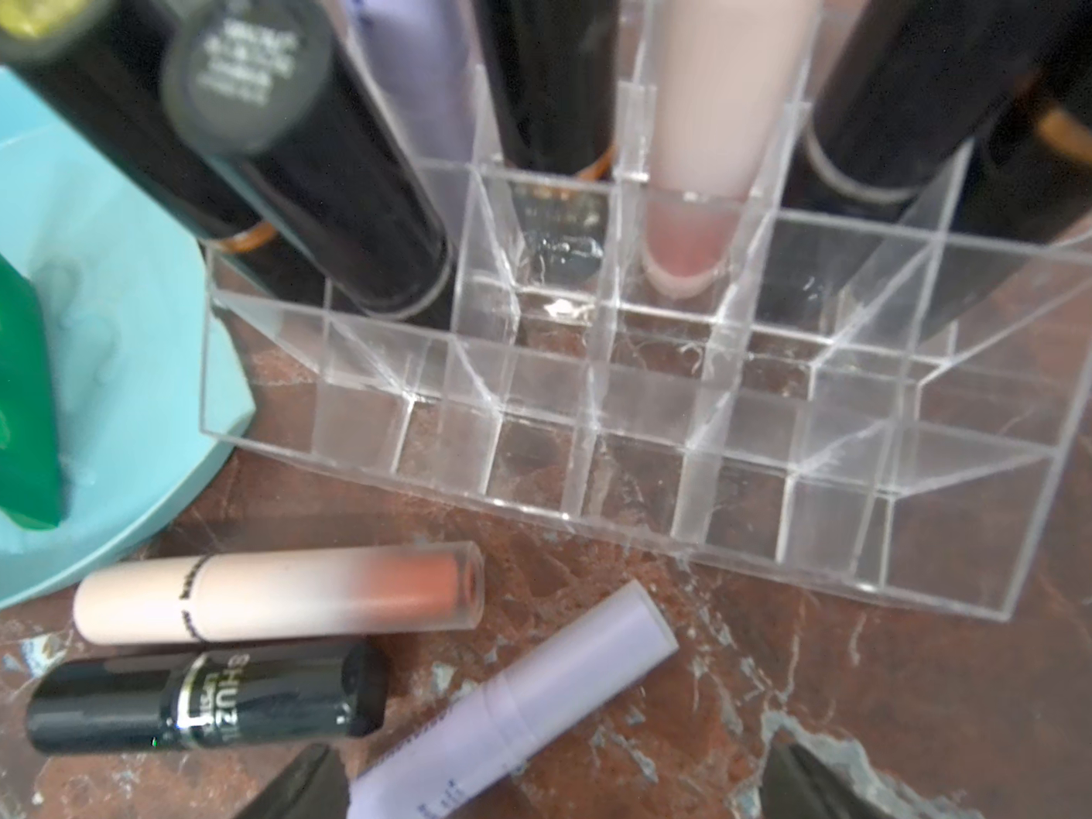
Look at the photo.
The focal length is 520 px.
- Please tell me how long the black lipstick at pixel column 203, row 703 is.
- Around 3.1 inches, longest side.
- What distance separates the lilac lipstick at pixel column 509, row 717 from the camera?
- The camera is 4.2 inches from the lilac lipstick at pixel column 509, row 717.
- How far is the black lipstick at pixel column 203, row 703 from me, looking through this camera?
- The black lipstick at pixel column 203, row 703 sits about 4.4 inches away.
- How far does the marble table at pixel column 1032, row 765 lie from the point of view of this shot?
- Approximately 4.4 inches.
